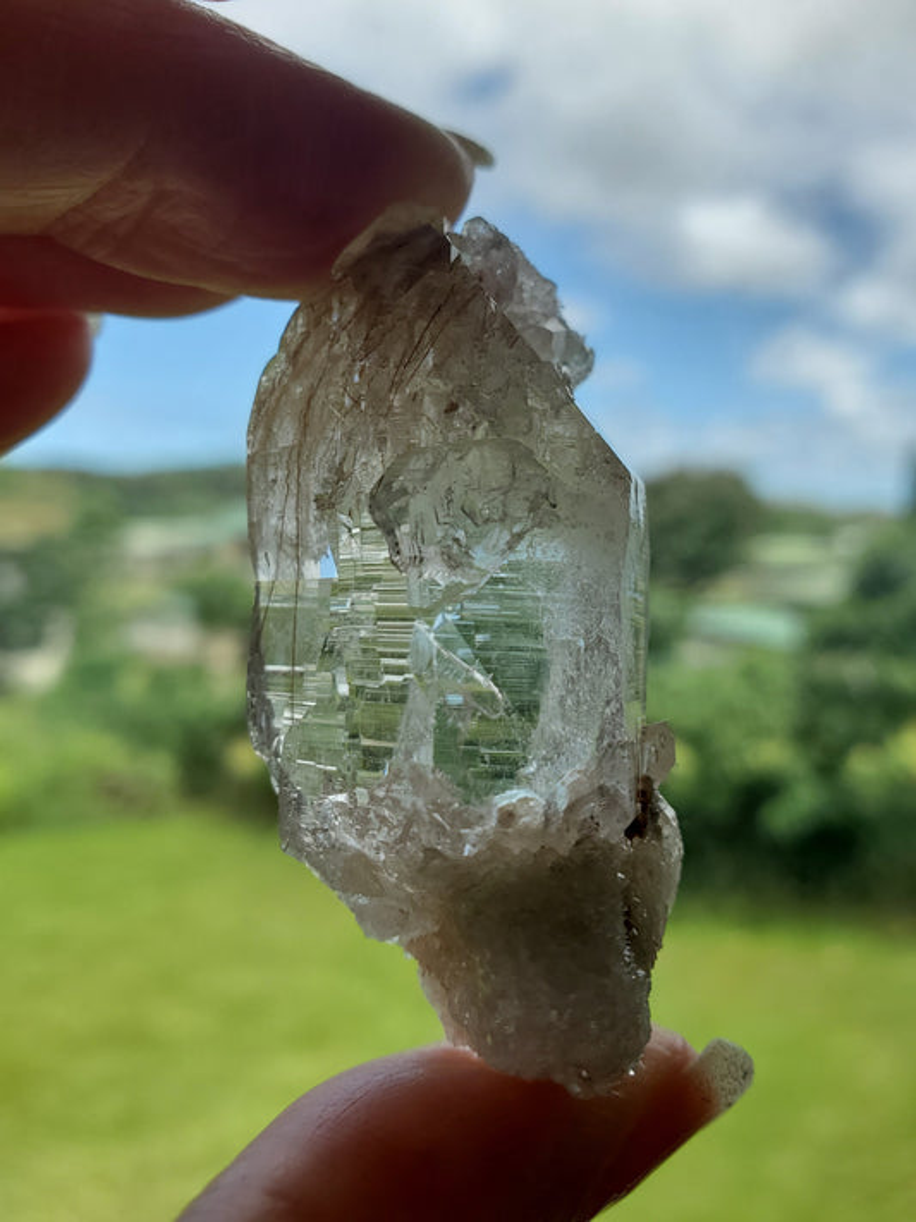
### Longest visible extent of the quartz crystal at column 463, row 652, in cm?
6.0 cm

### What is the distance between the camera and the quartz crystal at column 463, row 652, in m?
0.117 m

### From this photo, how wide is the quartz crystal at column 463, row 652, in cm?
2.8 cm

